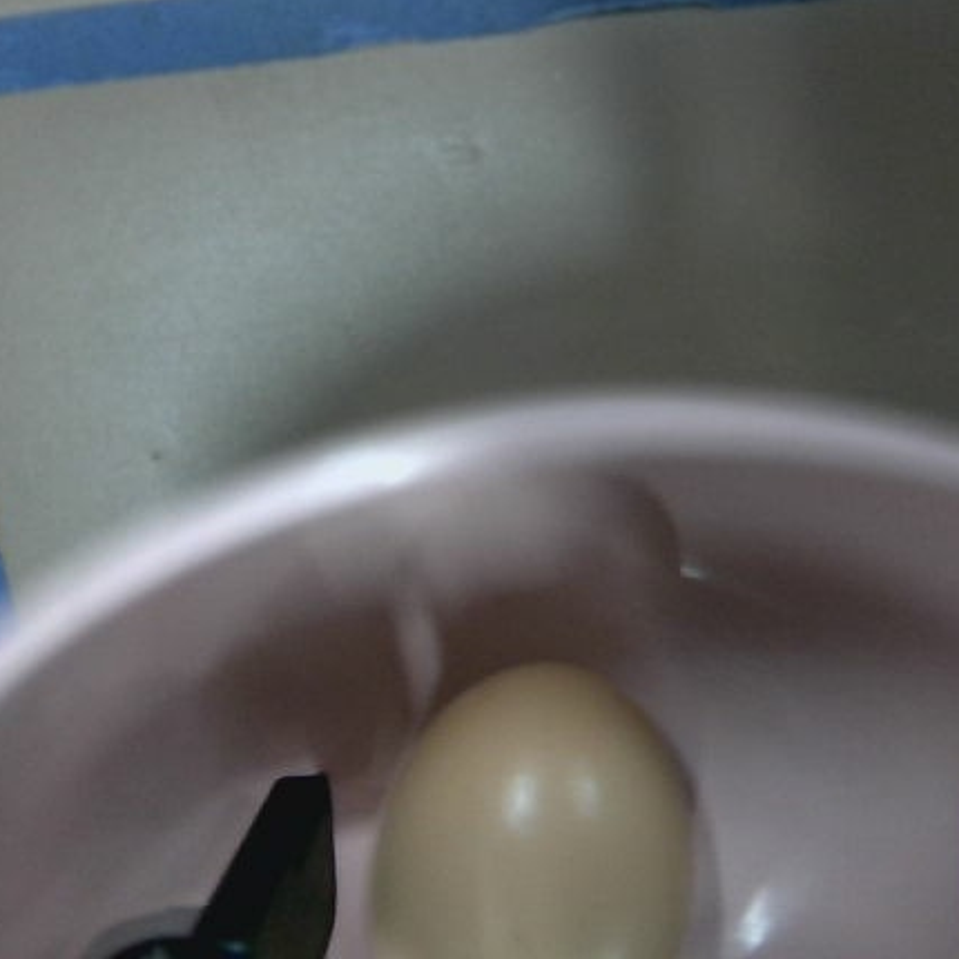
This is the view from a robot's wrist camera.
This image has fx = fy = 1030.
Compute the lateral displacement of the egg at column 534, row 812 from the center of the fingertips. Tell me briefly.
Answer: Should be 1.6 cm to the left.
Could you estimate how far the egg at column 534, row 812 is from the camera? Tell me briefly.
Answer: 13.1 cm from the camera.
